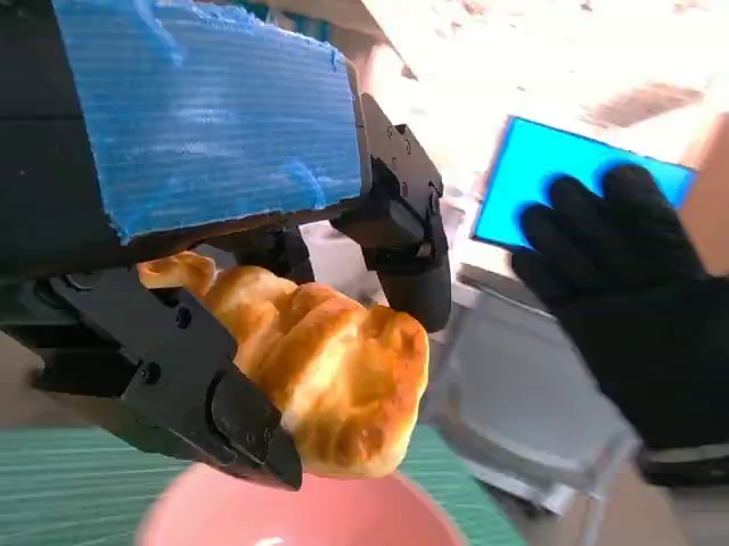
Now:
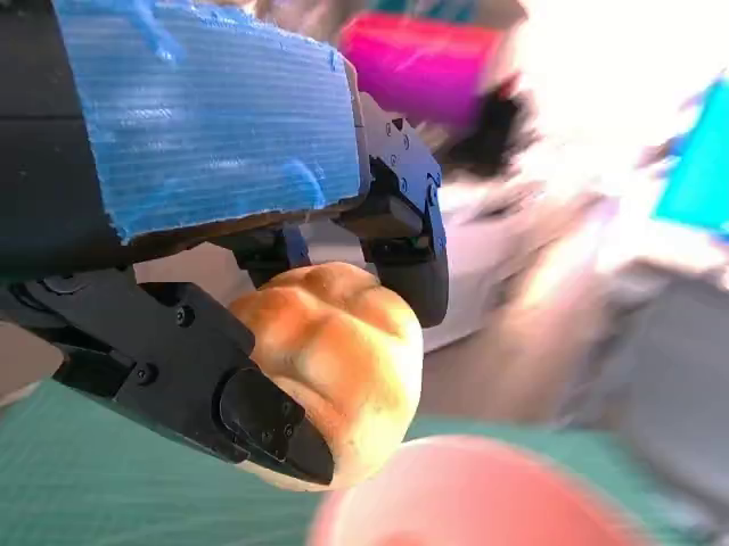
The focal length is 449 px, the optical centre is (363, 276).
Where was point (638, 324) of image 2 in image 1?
[466, 326]
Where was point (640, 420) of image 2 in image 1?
[474, 408]
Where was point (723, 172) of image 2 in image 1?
[521, 196]
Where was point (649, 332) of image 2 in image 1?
[475, 332]
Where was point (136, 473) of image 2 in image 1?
out of view
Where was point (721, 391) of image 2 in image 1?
[528, 376]
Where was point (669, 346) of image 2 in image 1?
[490, 342]
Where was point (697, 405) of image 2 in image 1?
[513, 390]
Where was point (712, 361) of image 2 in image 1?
[521, 351]
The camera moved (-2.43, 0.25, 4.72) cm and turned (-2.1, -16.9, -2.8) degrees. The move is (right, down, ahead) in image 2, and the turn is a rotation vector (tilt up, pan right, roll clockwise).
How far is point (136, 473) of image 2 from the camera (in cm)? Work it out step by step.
Same point in image 1: out of view, so can't triangulate
Depth: about 32.7 cm
